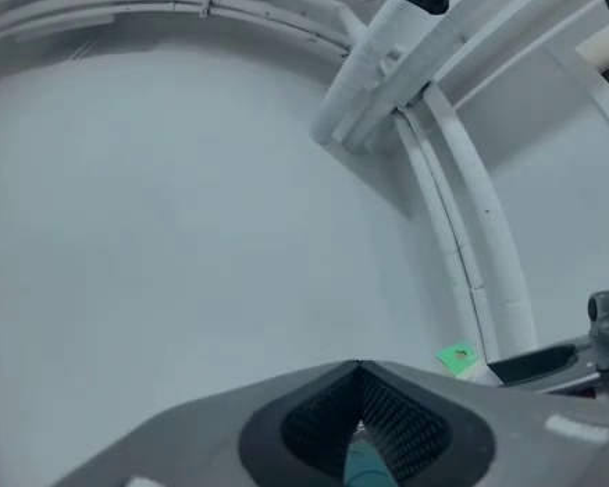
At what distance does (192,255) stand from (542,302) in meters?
1.202

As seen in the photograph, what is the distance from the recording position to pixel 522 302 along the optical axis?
1.263 feet

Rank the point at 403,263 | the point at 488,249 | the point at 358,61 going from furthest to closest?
the point at 403,263, the point at 358,61, the point at 488,249

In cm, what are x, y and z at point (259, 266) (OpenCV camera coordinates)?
(-15.0, 7.5, 70.3)

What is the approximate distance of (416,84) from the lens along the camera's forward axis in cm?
67.0

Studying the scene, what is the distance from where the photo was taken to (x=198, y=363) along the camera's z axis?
1.768 ft

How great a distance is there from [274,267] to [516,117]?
1.093 m

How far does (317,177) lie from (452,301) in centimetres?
86.5

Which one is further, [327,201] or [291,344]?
[327,201]

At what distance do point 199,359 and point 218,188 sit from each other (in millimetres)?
558

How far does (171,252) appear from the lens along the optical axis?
626 millimetres

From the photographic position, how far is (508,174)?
550 mm

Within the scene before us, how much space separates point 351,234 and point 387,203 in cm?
33.2

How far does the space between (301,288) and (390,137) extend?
0.968 m

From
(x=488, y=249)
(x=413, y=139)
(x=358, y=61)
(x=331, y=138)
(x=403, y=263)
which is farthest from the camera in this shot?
(x=331, y=138)

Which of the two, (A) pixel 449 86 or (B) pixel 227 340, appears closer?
(B) pixel 227 340

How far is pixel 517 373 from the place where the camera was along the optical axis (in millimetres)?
105

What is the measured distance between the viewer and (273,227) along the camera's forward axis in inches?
30.32

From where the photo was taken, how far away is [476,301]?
52.1cm

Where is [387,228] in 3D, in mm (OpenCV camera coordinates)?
(402, -76, 972)

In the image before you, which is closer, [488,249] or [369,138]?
[488,249]

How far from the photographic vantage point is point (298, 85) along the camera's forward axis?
116.0cm

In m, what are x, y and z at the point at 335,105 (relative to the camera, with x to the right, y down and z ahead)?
(0.113, -0.616, 0.839)
